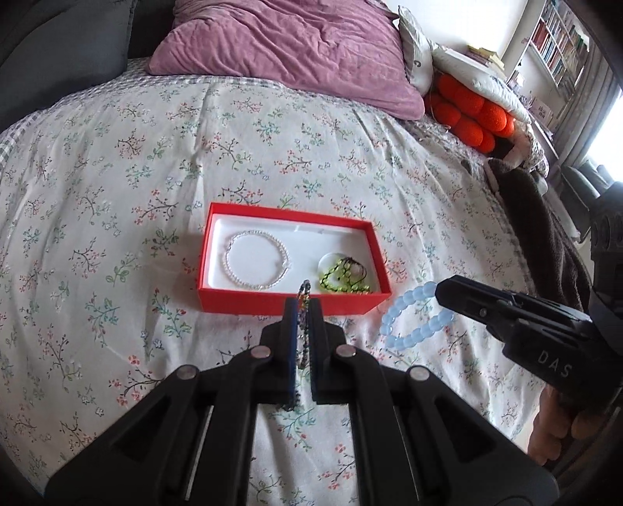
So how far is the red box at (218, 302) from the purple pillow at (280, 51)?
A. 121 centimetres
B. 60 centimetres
B. 60 centimetres
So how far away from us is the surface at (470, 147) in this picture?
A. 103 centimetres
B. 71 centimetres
B. 71 centimetres
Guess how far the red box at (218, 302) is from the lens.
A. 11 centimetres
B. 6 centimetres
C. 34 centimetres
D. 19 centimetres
D. 19 centimetres
